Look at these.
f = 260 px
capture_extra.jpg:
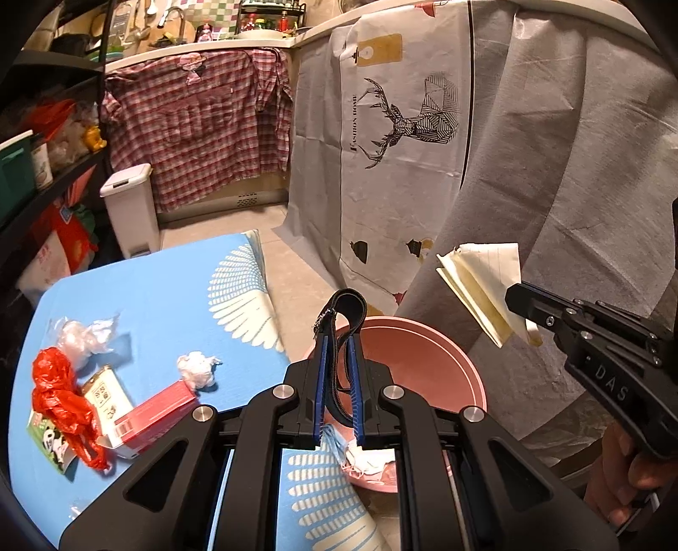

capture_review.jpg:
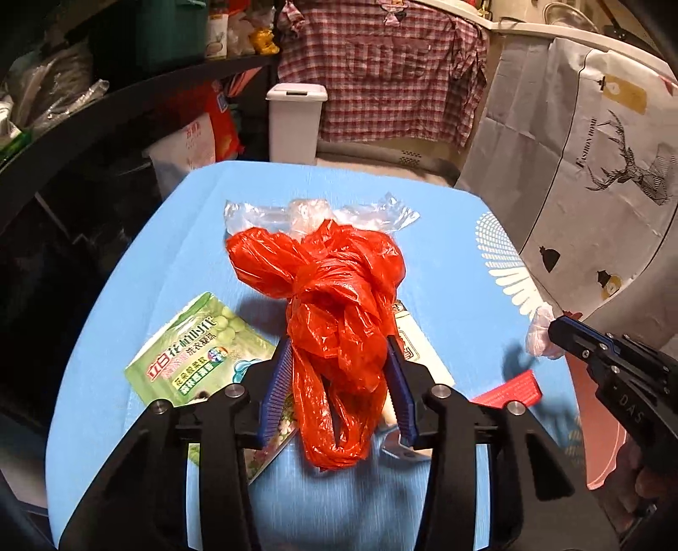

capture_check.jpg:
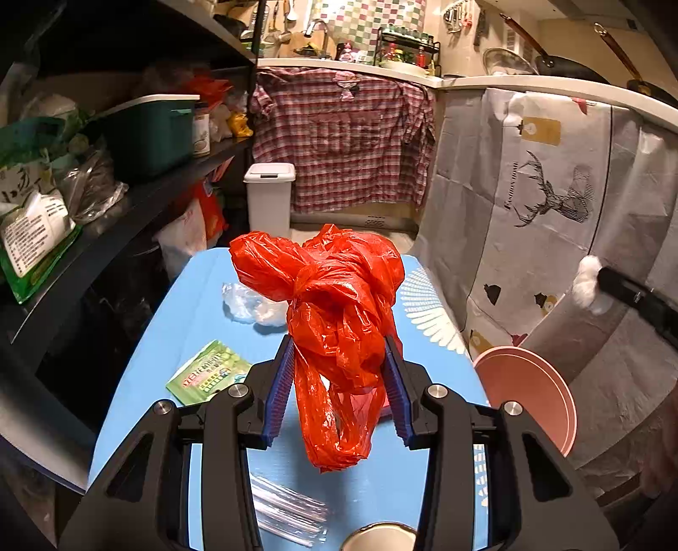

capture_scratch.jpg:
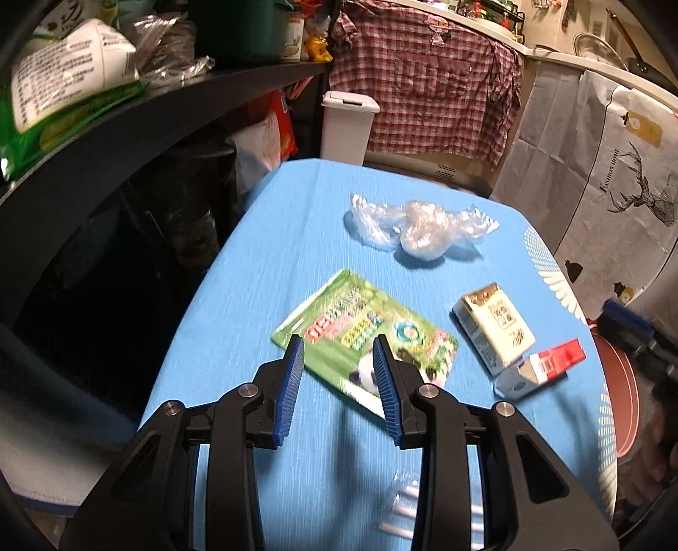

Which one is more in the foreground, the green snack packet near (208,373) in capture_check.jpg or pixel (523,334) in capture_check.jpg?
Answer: The green snack packet near (208,373) in capture_check.jpg is nearer the lens.
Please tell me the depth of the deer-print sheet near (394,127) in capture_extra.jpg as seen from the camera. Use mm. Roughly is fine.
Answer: I'd estimate 399 millimeters.
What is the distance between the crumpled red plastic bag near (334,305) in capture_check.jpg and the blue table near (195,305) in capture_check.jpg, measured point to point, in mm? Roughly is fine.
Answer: Approximately 328 millimeters.
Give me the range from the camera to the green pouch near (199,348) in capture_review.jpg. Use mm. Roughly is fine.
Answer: Around 152 millimeters.
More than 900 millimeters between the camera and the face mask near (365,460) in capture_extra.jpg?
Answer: nope
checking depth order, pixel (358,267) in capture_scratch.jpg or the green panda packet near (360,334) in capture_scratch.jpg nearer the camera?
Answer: The green panda packet near (360,334) in capture_scratch.jpg is closer to the camera.
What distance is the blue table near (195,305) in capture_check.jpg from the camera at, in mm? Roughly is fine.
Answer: Maybe 358 millimeters.
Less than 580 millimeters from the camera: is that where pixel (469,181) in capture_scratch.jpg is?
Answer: nope
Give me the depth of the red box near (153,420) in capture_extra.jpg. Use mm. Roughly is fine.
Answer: I'd estimate 158 millimeters.
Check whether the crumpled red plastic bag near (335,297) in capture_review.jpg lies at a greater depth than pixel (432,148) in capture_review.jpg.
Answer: nope
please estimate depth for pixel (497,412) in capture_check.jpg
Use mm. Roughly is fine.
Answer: I'd estimate 67 millimeters.
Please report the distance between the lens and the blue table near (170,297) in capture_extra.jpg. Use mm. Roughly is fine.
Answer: Somewhere near 317 millimeters.
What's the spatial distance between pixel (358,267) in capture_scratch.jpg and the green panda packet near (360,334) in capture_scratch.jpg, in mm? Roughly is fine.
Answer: That's roughly 82 millimeters.
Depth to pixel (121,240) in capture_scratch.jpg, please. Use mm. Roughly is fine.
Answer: It's 249 millimeters away.
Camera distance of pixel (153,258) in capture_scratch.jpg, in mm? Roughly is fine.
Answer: About 305 millimeters.
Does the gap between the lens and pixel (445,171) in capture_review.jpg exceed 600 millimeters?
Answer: yep
